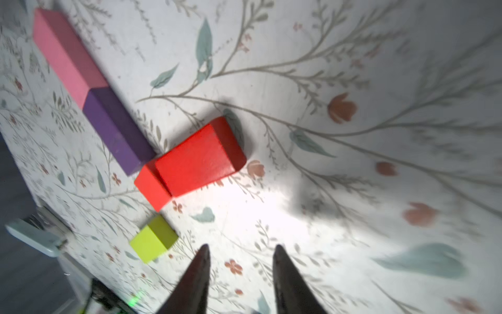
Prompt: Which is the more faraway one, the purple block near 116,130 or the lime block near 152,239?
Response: The lime block.

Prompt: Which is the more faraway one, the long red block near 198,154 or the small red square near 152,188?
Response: The small red square.

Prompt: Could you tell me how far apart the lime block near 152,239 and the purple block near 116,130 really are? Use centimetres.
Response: 9.7 centimetres.

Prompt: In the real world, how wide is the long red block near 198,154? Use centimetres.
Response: 2.7 centimetres.

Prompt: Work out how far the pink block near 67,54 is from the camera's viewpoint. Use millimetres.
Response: 122 millimetres.

